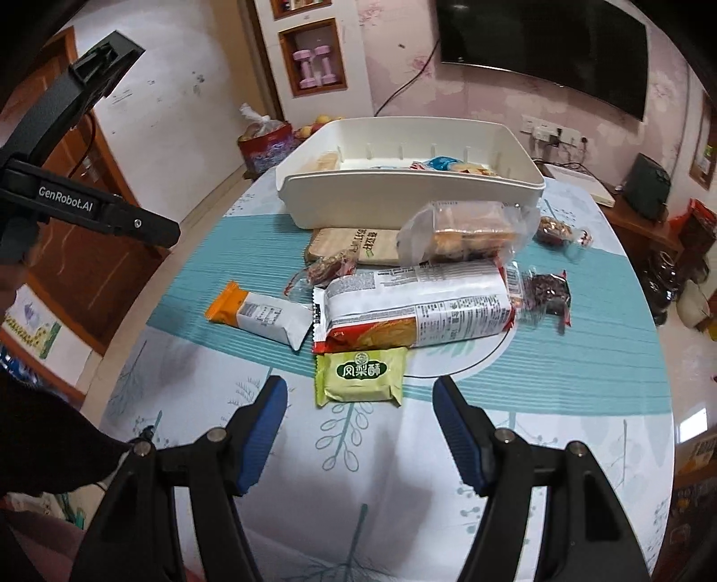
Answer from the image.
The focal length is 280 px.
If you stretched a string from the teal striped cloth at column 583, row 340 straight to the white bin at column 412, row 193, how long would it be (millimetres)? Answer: 228 mm.
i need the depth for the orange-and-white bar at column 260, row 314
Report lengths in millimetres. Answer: 250 mm.
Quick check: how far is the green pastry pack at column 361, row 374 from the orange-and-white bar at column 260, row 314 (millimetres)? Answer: 115 mm.
